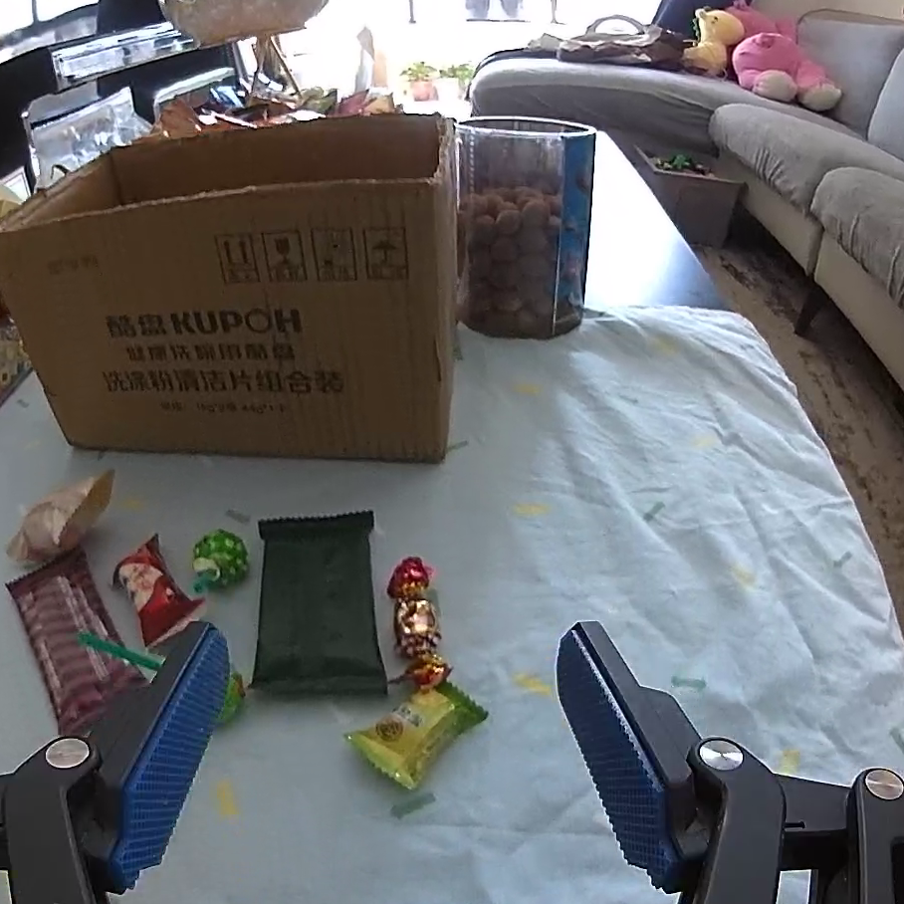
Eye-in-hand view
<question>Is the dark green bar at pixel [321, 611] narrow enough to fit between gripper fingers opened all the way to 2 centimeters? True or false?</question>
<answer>false</answer>
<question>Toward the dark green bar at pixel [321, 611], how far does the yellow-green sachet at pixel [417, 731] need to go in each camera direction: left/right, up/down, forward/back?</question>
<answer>left by 3.7 centimeters, up by 3.2 centimeters, forward by 4.5 centimeters</answer>
